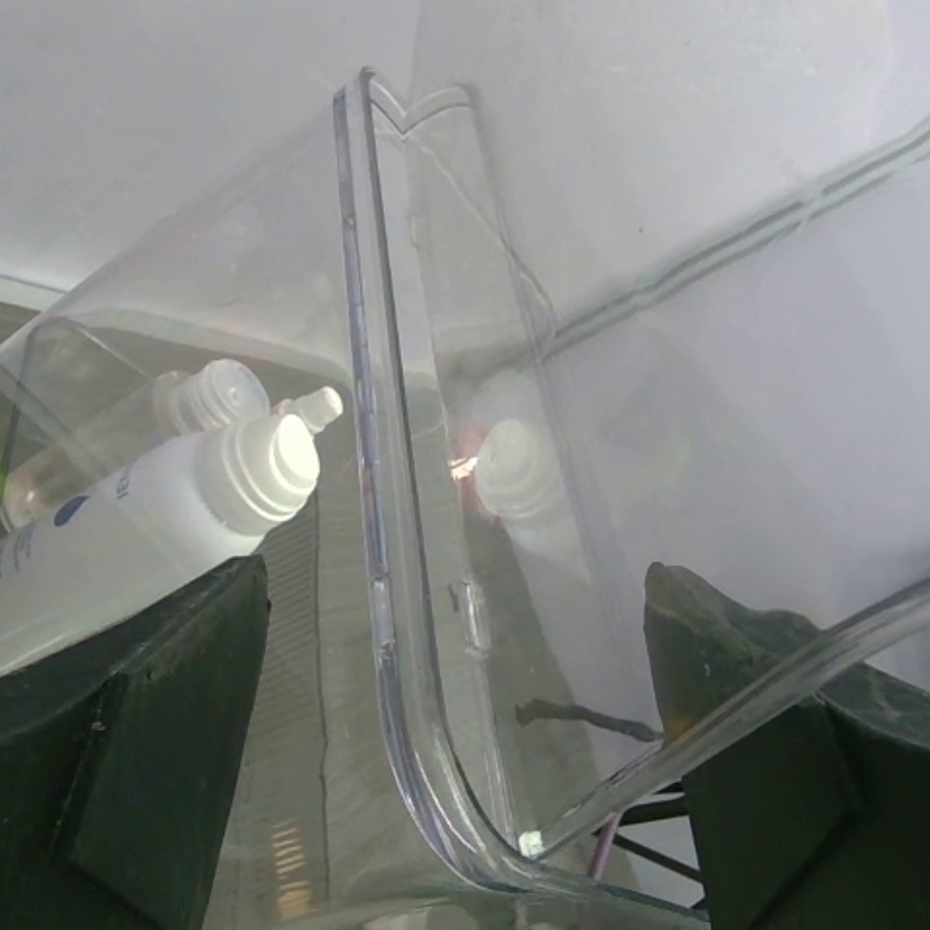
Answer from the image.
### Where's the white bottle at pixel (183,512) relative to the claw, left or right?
left

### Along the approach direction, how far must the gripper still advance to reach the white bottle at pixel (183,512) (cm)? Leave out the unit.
7.4

